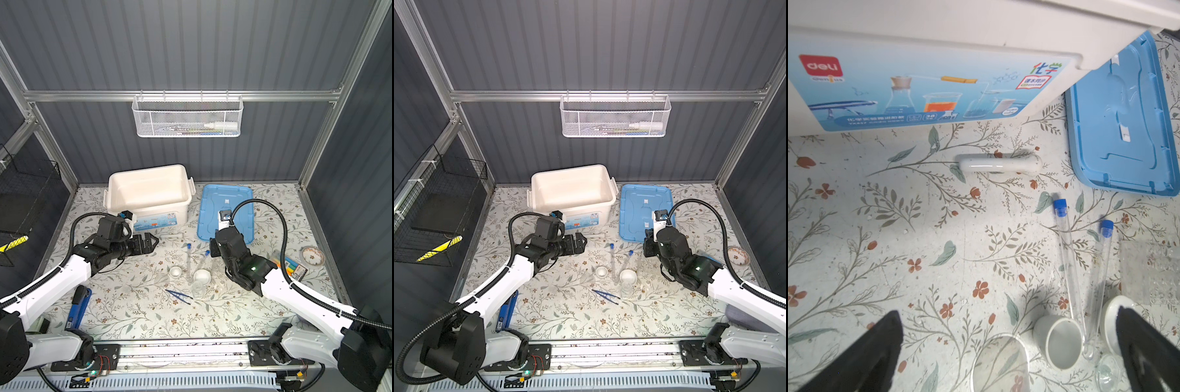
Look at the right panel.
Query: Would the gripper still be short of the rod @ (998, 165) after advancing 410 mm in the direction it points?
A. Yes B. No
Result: B
